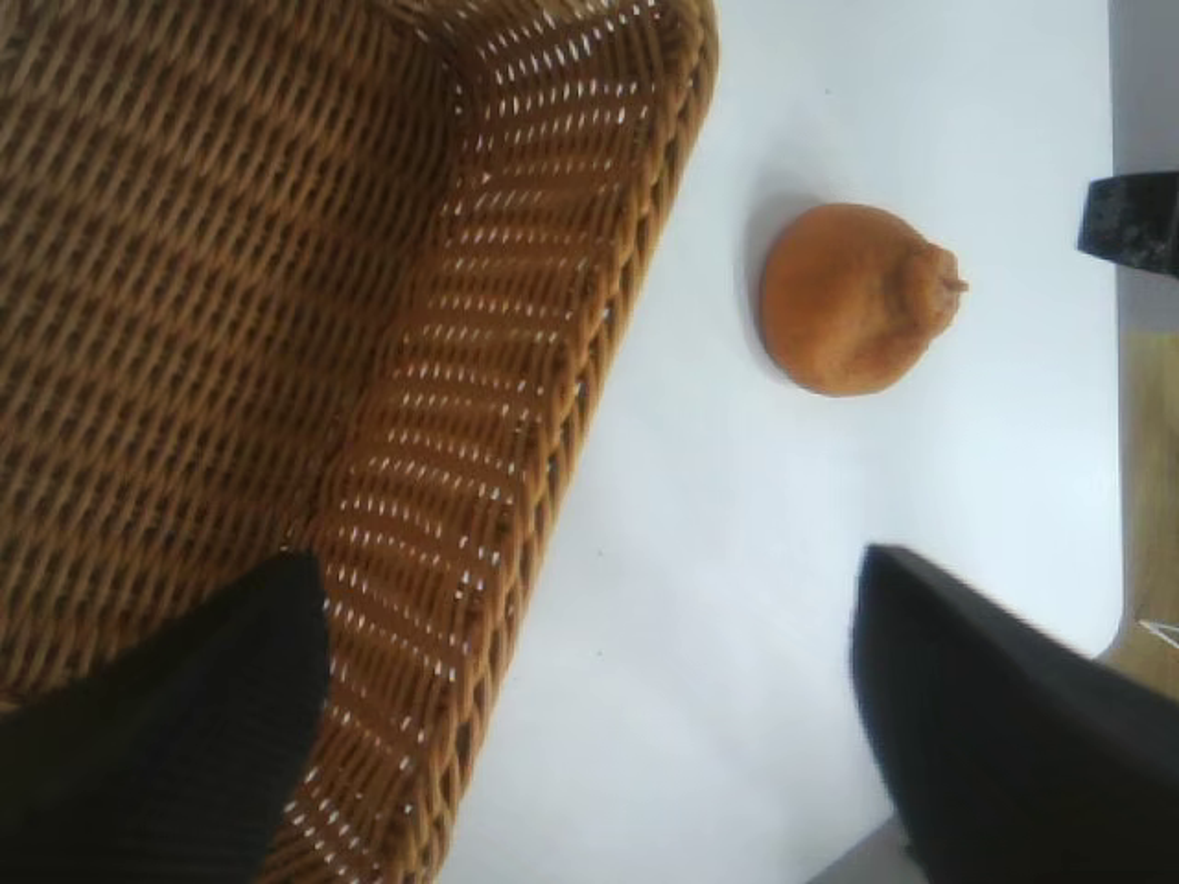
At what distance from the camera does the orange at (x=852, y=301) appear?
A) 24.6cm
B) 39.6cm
B)
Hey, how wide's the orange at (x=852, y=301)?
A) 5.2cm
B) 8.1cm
B)
